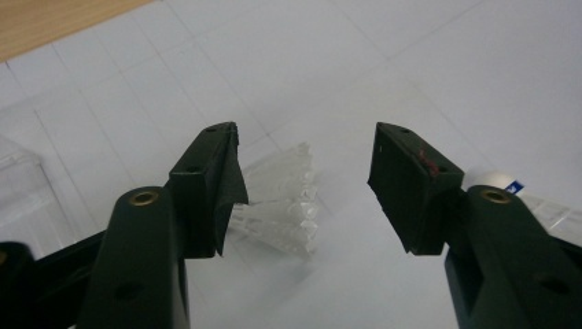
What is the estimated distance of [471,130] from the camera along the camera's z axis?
0.749ft

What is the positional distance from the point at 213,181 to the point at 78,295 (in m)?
0.040

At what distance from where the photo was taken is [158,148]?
0.198 meters

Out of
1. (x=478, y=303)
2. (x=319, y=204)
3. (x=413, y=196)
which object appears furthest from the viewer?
(x=319, y=204)

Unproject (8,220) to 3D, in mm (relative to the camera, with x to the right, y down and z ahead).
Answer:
(-165, 32, 173)

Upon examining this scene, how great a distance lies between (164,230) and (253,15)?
0.231 metres

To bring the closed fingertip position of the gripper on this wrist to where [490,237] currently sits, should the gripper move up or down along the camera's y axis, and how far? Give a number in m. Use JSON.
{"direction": "down", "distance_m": 0.020}

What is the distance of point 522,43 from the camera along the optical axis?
0.868 feet

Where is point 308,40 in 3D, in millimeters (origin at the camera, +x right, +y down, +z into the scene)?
(14, -103, 245)

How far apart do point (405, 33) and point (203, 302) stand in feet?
0.849

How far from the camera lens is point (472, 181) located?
0.211 metres

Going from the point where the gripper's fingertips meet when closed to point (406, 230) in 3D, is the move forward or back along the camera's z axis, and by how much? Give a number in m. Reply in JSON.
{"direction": "back", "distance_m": 0.018}

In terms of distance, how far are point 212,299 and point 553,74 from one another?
0.324 meters

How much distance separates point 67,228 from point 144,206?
14.3cm

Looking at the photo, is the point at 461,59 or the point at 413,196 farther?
the point at 461,59

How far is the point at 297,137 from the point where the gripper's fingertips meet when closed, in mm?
104

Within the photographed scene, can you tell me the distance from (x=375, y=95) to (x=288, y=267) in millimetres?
144

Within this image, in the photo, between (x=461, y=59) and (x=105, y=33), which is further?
(x=461, y=59)

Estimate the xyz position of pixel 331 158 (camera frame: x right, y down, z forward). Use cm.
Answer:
(2.8, -0.5, 20.8)

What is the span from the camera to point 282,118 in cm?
21.6

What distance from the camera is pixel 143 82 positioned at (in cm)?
21.6

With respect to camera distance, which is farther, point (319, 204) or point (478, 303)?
point (319, 204)

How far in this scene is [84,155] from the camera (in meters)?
0.192

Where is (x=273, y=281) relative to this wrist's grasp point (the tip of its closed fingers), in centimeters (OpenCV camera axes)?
(-1.5, 7.4, 6.7)

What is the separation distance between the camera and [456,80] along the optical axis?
24.5 centimetres

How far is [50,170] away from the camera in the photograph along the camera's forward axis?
7.32 inches

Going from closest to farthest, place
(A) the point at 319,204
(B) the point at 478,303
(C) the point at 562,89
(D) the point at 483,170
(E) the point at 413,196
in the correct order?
(B) the point at 478,303 → (E) the point at 413,196 → (A) the point at 319,204 → (D) the point at 483,170 → (C) the point at 562,89
